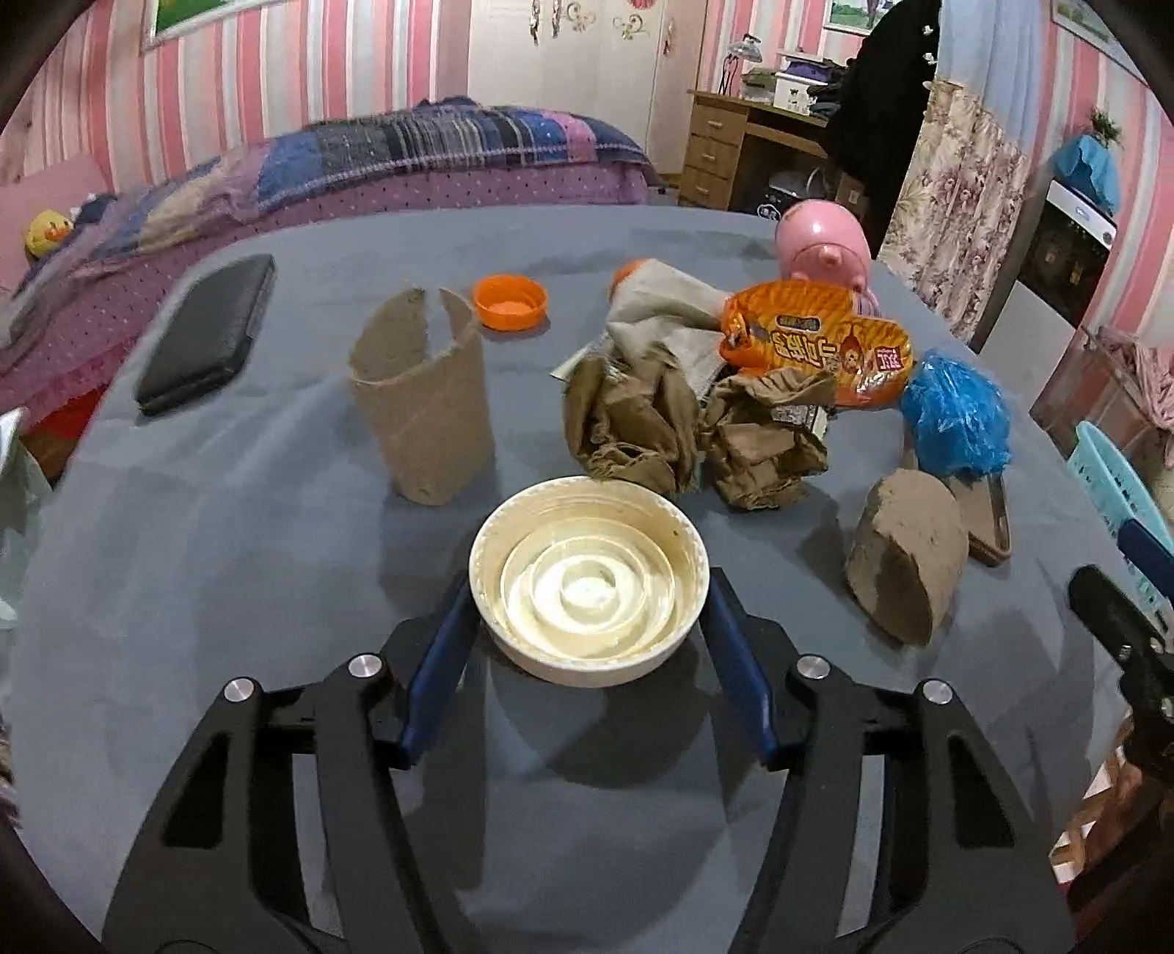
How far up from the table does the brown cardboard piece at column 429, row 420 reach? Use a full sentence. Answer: In this pose, the height of the brown cardboard piece at column 429, row 420 is 0.050m.
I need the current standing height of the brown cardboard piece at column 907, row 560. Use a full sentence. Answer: In this pose, the height of the brown cardboard piece at column 907, row 560 is 0.033m.
